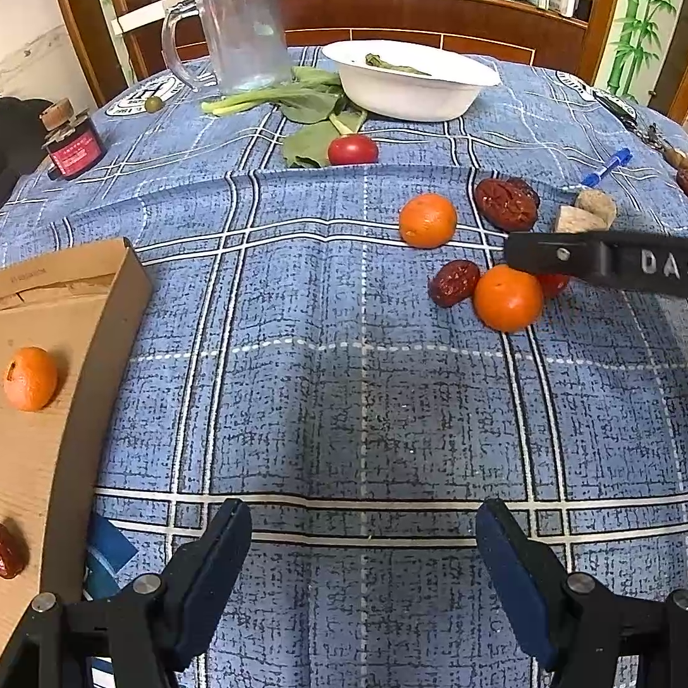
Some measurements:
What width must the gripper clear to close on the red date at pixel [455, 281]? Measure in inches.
0.8 in

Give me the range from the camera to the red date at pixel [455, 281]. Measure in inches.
6.9 in

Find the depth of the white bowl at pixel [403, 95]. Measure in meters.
0.231 m

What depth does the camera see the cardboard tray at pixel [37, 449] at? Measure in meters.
0.154 m

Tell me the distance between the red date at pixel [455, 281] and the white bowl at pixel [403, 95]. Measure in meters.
0.188 m

